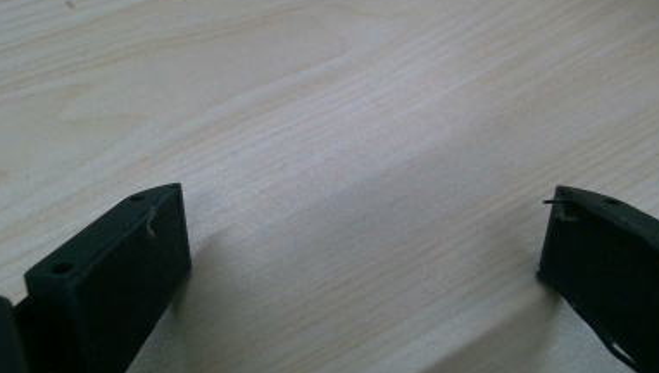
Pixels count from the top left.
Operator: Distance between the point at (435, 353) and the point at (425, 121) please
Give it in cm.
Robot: Approximately 7 cm.
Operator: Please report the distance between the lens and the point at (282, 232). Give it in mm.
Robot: Estimated at 104 mm.
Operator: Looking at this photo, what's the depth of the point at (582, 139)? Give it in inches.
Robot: Somewhere near 5 in.
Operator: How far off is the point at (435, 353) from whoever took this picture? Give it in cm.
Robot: Somewhere near 9 cm.
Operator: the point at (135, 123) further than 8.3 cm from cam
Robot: yep
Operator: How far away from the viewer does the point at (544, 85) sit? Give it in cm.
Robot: I'd say 13 cm.
